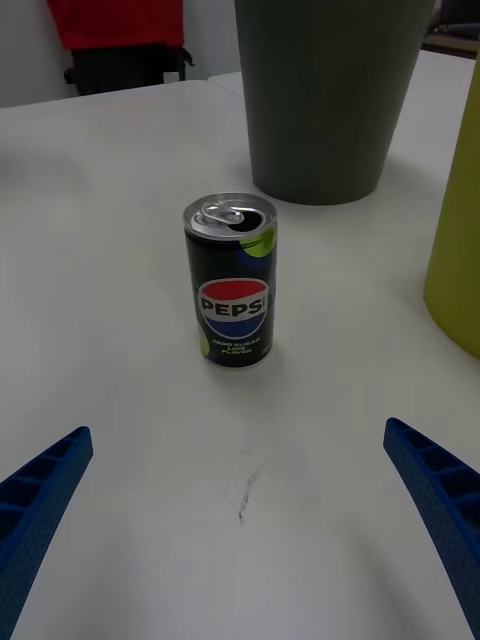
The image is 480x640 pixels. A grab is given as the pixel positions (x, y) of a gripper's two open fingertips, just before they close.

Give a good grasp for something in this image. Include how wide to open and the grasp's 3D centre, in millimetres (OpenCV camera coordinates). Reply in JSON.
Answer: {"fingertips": [[169, 260], [292, 259]], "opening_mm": 74, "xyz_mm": [-3, -38, 238]}

